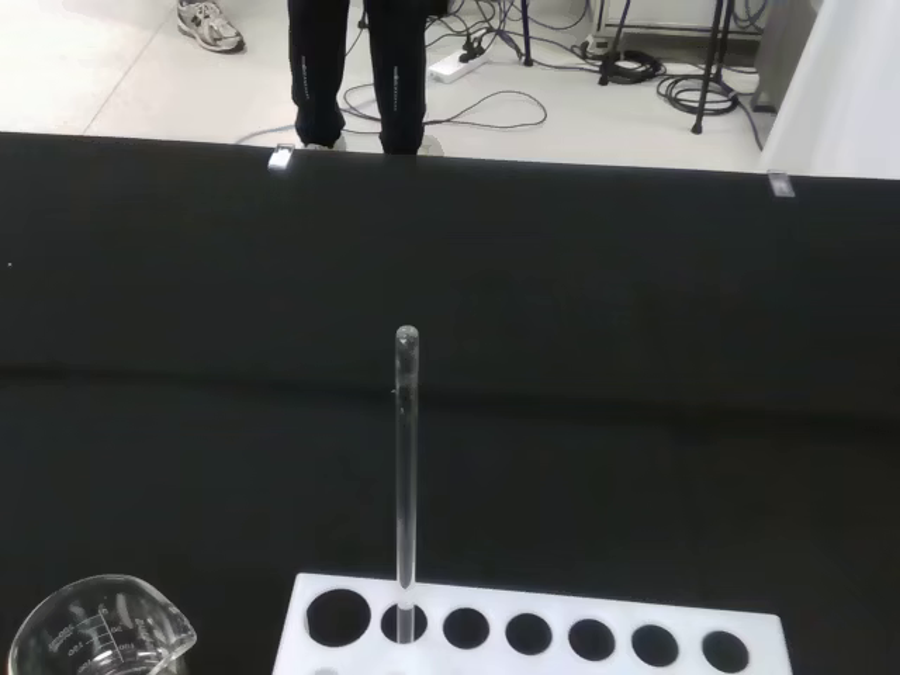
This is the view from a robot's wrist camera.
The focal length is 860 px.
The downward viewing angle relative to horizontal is 42 degrees.
